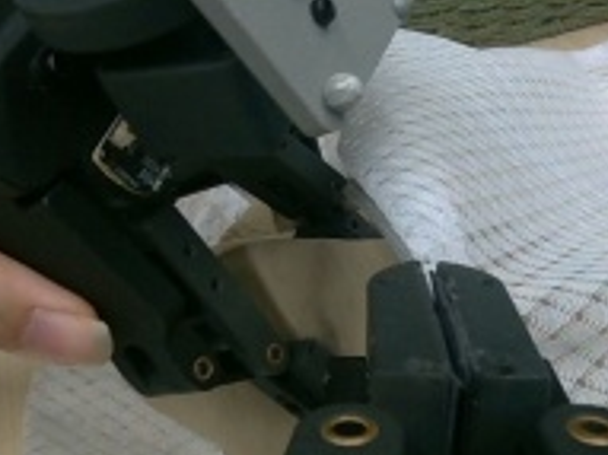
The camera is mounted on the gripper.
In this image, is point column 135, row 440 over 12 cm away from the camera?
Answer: yep
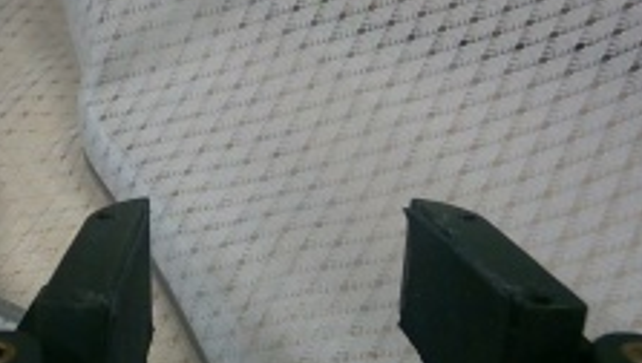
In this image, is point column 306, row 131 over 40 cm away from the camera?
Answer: nope
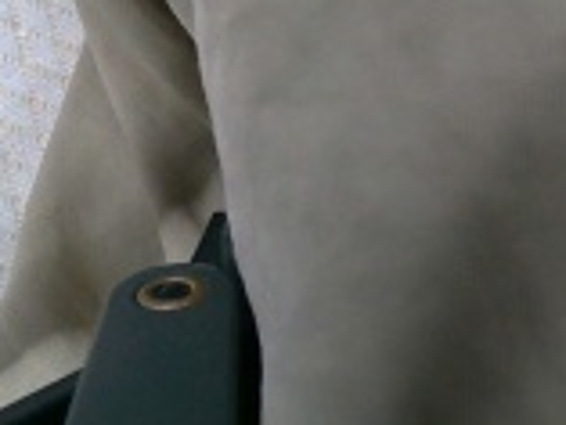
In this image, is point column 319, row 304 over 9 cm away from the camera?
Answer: nope
